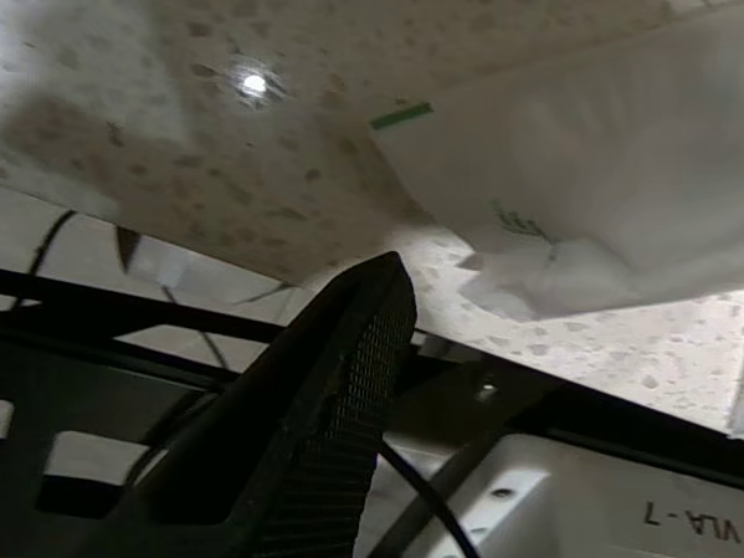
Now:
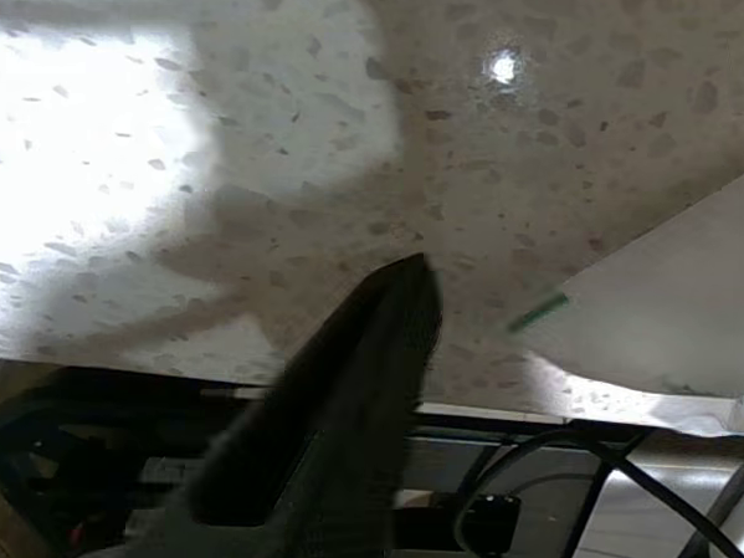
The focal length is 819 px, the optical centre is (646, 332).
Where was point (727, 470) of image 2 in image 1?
[441, 456]
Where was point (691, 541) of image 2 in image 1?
[388, 535]
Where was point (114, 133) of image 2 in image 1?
out of view
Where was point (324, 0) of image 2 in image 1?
out of view
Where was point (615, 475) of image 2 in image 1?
hidden
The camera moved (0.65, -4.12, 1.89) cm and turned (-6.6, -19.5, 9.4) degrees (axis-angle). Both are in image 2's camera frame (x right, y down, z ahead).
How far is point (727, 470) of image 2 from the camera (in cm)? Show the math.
Match in image 1: (441, 456)
Lens distortion: small
Corrected for the turn = (441, 456) rotated by (6.6, 19.5, -9.4) degrees = (738, 367)
Disparity in y = 367 - 470 = -103 px
Pixels from centre = 367 - 332 = 35 px
Depth = (focal length * move down - pixels from centre * move ahead) / disparity = (819 * (-4.12) - 35 * 1.89) / (-103) = (-3374.28 - 66.15) / (-103) = -3440.43 / (-103) = 33.4 cm
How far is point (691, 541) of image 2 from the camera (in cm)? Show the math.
Match in image 1: (388, 535)
Lens distortion: small
Corrected for the turn = (388, 535) rotated by (6.6, 19.5, -9.4) degrees = (703, 445)
Disparity in y = 445 - 541 = -96 px
Pixels from centre = 445 - 332 = 113 px
Depth = (focal length * move down - pixels from centre * move ahead) / disparity = (819 * (-4.12) - 113 * 1.89) / (-96) = (-3374.28 - 213.57) / (-96) = -3587.85 / (-96) = 37.4 cm
